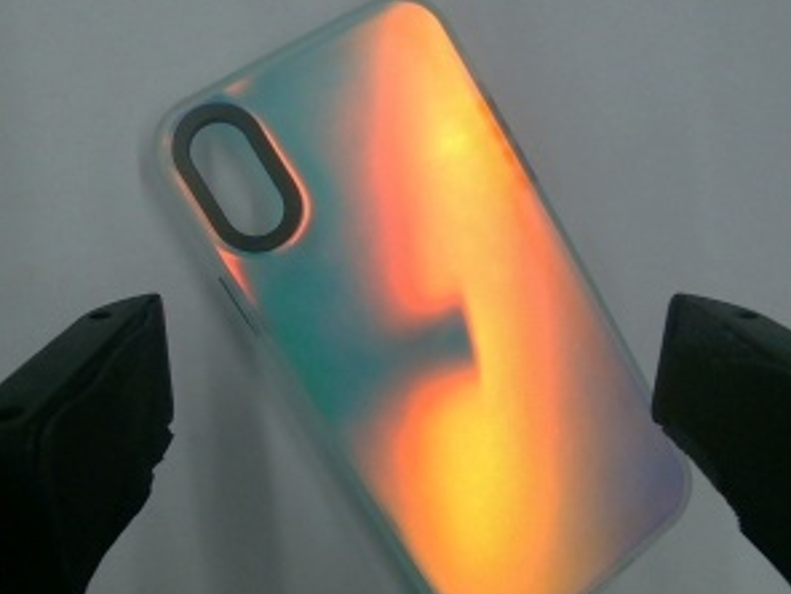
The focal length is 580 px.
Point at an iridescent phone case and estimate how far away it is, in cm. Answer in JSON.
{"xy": [412, 295], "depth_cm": 14.1}
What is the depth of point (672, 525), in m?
0.156
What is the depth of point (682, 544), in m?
0.157
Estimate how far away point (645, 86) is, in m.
0.158
